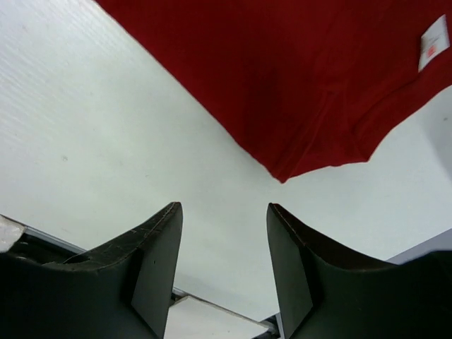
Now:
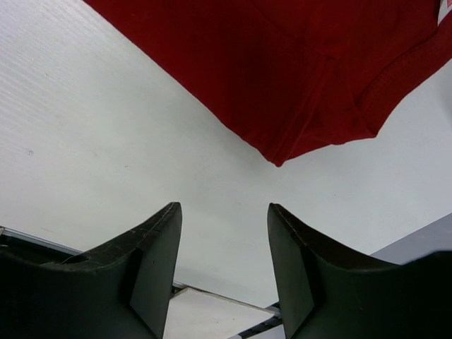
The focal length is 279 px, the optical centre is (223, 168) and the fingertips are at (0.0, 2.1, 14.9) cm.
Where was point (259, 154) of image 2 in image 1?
[266, 171]
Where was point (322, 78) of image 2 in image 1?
[323, 109]
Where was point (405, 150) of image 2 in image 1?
[394, 175]
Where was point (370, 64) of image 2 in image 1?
[364, 100]
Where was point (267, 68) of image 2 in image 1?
[278, 99]
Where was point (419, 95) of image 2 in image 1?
[407, 129]
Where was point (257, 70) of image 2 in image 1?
[269, 100]
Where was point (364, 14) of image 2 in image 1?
[360, 60]
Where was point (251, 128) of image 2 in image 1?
[261, 147]
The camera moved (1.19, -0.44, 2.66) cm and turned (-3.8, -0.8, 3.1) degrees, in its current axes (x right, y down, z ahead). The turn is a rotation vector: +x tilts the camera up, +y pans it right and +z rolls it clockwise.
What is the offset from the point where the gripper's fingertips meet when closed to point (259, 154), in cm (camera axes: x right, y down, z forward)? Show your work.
Same point in image 1: (266, 171)
Lens distortion: small, but there's too little parallax to triangulate reliably
Estimated depth ≈ 21.6 cm
Right of the camera = (x − centre x) × depth ÷ focal length = (259 − 223) × 21.6 ÷ 279 = 2.8 cm
Down from the camera = (y − centre y) × depth ÷ focal length = (154 − 168) × 21.6 ÷ 279 = -1.1 cm
From the fingertips = (right, down, depth) − fingertips = (2.8, -1.1, 21.6) − (0.0, 2.1, 14.9) = (2.8, -3.2, 6.7) cm
Between the fingers? no
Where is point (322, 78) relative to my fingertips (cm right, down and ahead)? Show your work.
Same point in image 1: (323, 109)
Lens distortion: small
Corrected for the turn = (323, 109) rotated by (3.8, 0.8, -3.1) degrees = (325, 83)
Shift in y = 83 − 78 = 5 px, too small to triangulate
Estimated depth ≈ 17.0 cm
Right of the camera = (x − centre x) × depth ÷ focal length = (322 − 223) × 17.0 ÷ 279 = 6.0 cm
Down from the camera = (y − centre y) × depth ÷ focal length = (78 − 168) × 17.0 ÷ 279 = -5.5 cm
From the fingertips = (right, down, depth) − fingertips = (6.0, -5.5, 17.0) − (0.0, 2.1, 14.9) = (6.0, -7.6, 2.1) cm
Between the fingers? no
